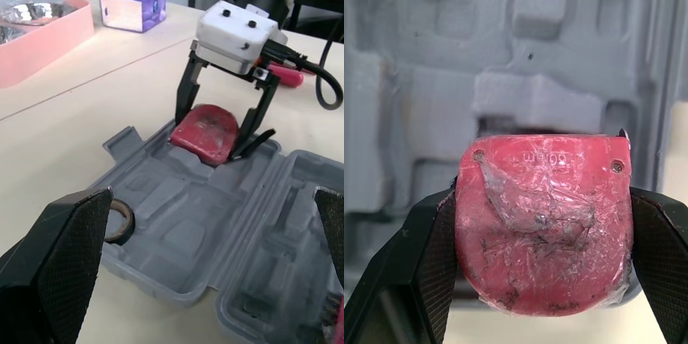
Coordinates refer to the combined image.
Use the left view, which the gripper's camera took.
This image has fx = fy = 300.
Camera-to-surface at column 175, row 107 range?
385 mm.
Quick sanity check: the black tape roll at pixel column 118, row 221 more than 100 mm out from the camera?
Yes.
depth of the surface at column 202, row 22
199 mm.
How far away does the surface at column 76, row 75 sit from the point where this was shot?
451 mm.
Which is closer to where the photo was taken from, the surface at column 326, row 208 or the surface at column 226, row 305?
The surface at column 326, row 208.
